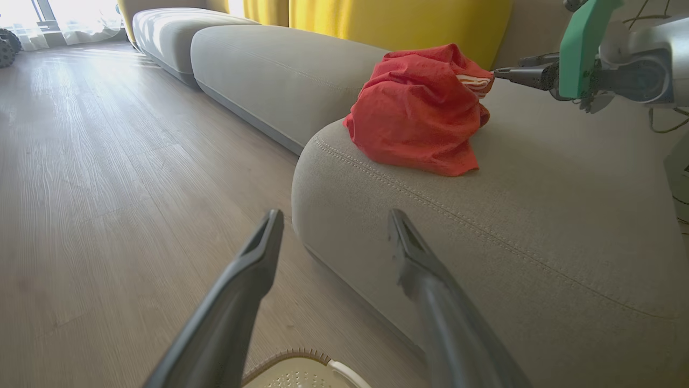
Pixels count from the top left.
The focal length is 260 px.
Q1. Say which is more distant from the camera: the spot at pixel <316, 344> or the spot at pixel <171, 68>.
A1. spot at pixel <171, 68>

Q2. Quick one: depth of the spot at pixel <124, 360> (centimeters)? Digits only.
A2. 44.9

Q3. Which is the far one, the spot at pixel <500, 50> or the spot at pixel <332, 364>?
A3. spot at pixel <500, 50>

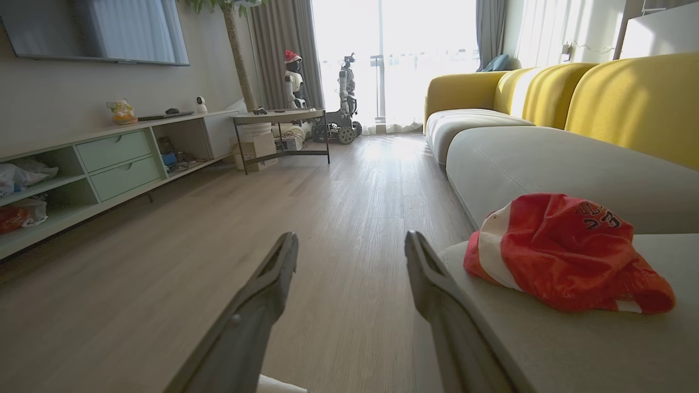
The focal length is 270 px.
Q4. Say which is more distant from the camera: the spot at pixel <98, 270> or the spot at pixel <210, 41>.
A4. spot at pixel <210, 41>

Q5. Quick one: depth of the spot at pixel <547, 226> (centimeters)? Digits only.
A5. 29.5

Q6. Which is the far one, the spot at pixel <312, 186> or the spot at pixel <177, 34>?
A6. spot at pixel <177, 34>

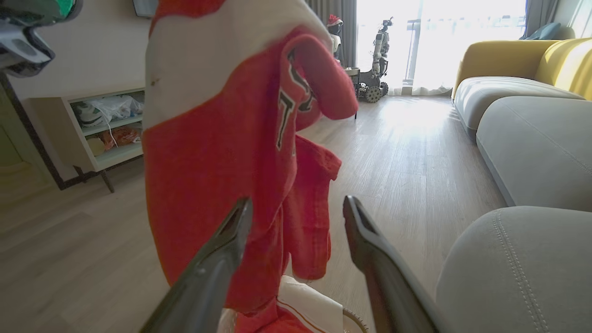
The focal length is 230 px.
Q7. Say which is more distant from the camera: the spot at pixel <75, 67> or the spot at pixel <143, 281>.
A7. spot at pixel <75, 67>

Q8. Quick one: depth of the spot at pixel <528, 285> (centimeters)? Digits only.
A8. 26.8

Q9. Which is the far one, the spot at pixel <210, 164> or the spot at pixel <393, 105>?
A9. spot at pixel <393, 105>

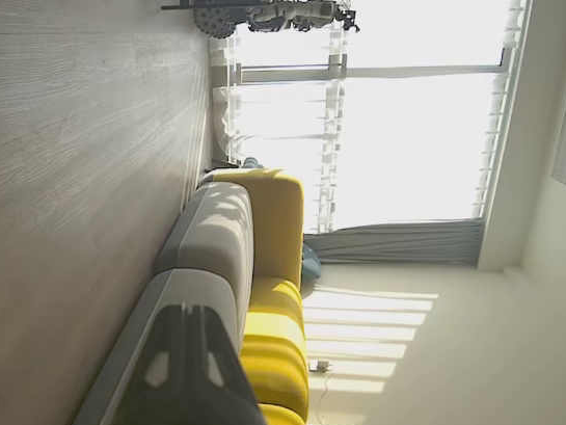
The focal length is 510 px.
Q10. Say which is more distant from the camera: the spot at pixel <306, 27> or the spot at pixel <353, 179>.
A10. spot at pixel <353, 179>

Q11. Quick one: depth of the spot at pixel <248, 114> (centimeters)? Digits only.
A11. 401.9

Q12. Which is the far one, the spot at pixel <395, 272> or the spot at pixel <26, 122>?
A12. spot at pixel <395, 272>

